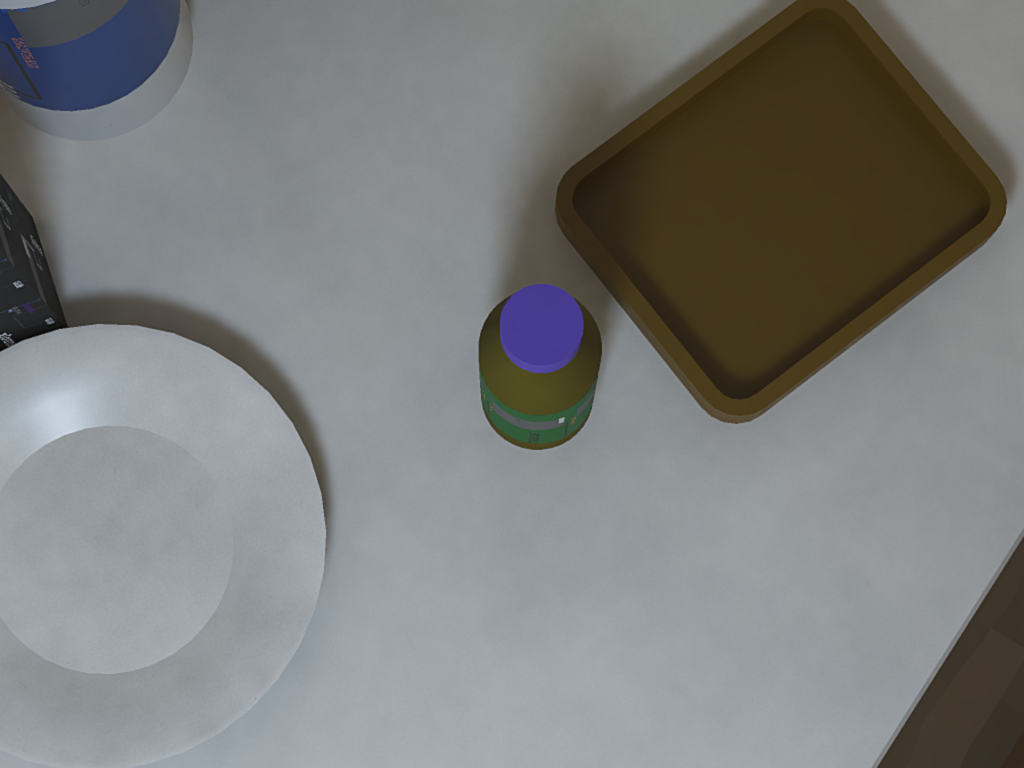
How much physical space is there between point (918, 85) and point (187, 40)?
30.5cm

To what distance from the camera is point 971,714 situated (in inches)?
63.85

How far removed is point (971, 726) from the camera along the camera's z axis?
162.0 centimetres

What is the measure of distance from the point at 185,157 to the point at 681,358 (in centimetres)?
22.5

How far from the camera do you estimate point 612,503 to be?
94.9 cm

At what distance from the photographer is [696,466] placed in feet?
3.125

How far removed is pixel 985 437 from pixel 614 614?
16.9 centimetres

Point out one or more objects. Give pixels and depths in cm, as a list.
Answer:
- tray [779, 207]: 97.1 cm

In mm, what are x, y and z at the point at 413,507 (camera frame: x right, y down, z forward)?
(-40, 50, 949)

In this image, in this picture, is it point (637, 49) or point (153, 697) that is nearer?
point (153, 697)

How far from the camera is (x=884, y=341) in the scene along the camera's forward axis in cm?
96.3

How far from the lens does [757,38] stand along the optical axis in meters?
0.971

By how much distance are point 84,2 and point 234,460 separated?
20.1 centimetres

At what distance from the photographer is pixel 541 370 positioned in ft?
2.750

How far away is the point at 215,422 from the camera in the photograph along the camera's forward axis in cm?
94.4

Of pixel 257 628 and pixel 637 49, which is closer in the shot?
pixel 257 628

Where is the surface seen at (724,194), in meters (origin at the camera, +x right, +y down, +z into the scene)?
(0.089, -0.079, 0.972)
